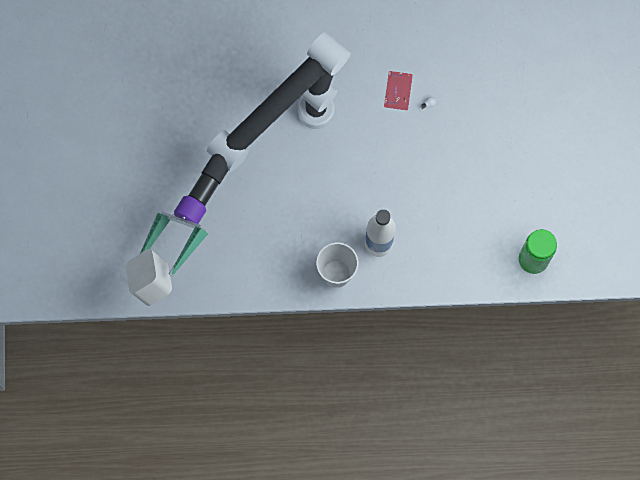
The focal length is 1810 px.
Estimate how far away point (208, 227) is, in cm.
393.0
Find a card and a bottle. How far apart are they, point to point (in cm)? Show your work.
Card: at (398, 90), depth ≈ 400.9 cm
Bottle: at (380, 234), depth ≈ 376.2 cm
Gap in the image plane ≈ 32.3 cm
Depth gap = 400.9 - 376.2 = 24.7 cm
Total distance = √(gap in the image plane² + depth gap²) = √(32.3² + 24.7²) = 40.7 cm
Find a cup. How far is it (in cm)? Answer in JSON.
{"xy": [337, 264], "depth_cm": 390.8}
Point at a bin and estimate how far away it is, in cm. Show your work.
Position in the image: (148, 277)
Edges: (136, 257), (161, 298)
Span in pixels = √((161 - 136)² + (298 - 257)²) = 48 px
Actual span ≈ 10.5 cm
Depth = focal length × actual span / span in pixels = 1810 × 10.5 / 48 = 395.9 cm
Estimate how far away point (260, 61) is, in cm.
402.3
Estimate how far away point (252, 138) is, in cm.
381.0
